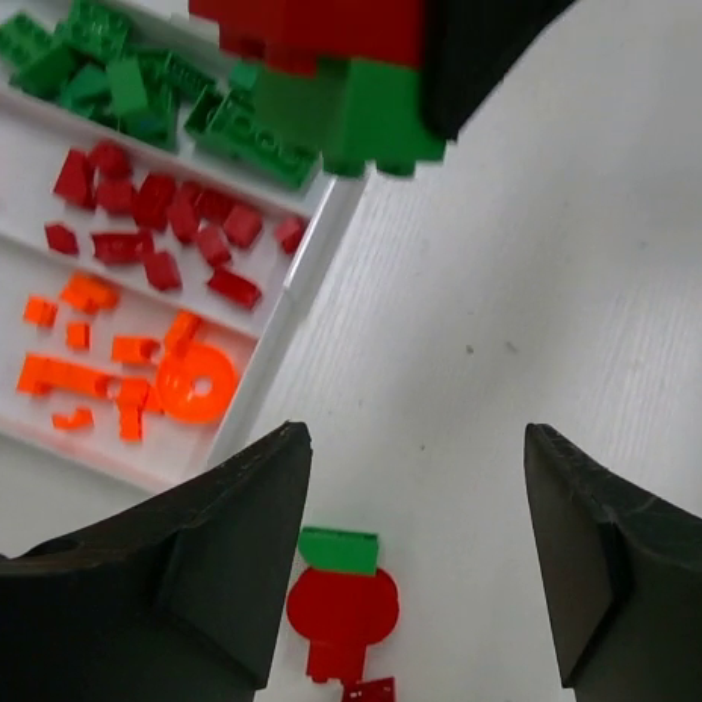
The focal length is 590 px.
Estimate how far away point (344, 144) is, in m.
0.120
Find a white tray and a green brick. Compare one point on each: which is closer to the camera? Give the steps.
White tray: pixel (12, 136), depth ≈ 37.3 cm
Green brick: pixel (335, 551), depth ≈ 33.4 cm
Comparison: 33.4 < 37.3
Closer: green brick
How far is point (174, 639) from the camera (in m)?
0.073
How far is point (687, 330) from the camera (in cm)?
40.6
